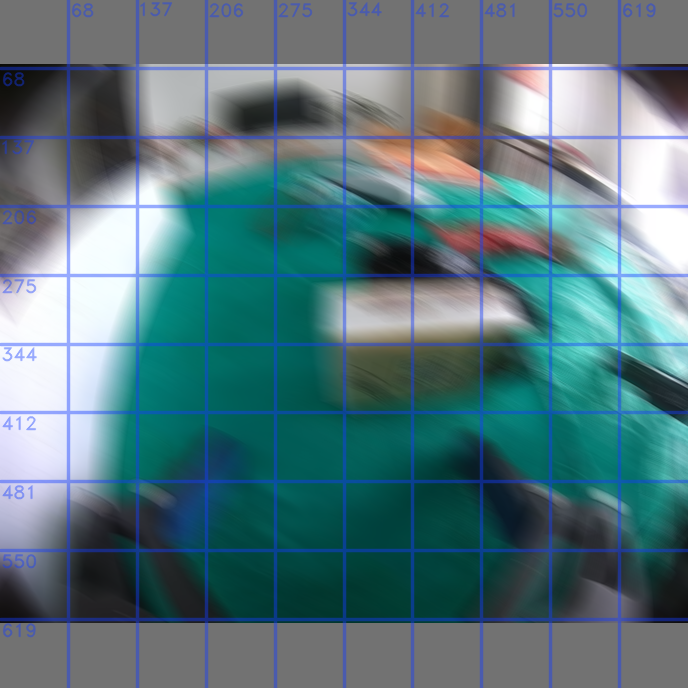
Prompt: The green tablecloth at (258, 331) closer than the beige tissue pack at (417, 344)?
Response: No.

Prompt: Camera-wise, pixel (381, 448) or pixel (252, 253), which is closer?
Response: Pixel (381, 448).

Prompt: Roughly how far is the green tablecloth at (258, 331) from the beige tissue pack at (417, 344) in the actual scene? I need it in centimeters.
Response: 10.2 centimetres.

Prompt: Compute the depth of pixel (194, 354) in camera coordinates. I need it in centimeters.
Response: 14.2 centimetres.

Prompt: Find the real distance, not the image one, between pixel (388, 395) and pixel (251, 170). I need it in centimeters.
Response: 281.0 centimetres.

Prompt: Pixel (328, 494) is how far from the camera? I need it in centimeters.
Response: 9.9 centimetres.

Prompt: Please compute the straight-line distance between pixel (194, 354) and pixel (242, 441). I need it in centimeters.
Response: 6.7 centimetres.

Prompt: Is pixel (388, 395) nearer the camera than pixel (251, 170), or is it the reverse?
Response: Pixel (388, 395).

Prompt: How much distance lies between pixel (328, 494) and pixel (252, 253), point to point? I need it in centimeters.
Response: 19.4 centimetres.

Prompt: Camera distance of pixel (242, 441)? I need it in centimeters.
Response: 11.2 centimetres.

